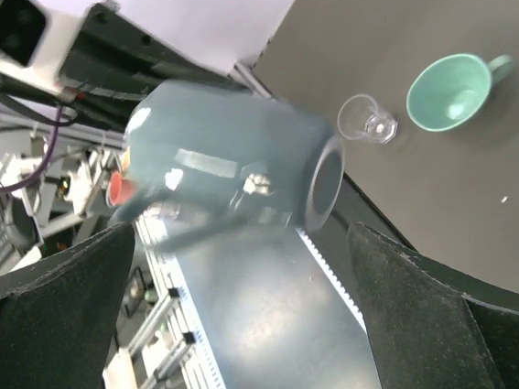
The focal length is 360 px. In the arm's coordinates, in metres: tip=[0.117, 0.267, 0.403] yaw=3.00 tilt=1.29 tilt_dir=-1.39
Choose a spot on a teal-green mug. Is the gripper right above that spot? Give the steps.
Teal-green mug: pixel (451, 90)
Going straight down, the gripper lands at: (495, 261)
Gap right in the image ~ -0.010 m
Gap up in the image ~ 0.216 m
Image right, in the arm's axes = (cos(yaw), sin(yaw)) = (cos(3.00), sin(3.00)) = (-0.990, 0.141)
Image up, in the arm's axes = (-sin(yaw), cos(yaw)) = (-0.141, -0.990)
Move = gap right * image right + gap up * image up = -0.010 * (-0.990, 0.141) + 0.216 * (-0.141, -0.990) = (-0.021, -0.215) m
Goal = tip + move = (0.117, 0.267) + (-0.021, -0.215) = (0.096, 0.052) m
Distance to move = sqrt((-0.021)**2 + (-0.215)**2) = 0.216 m
Lined up (within 0.02 m)? 0.216 >= 0.02, so no
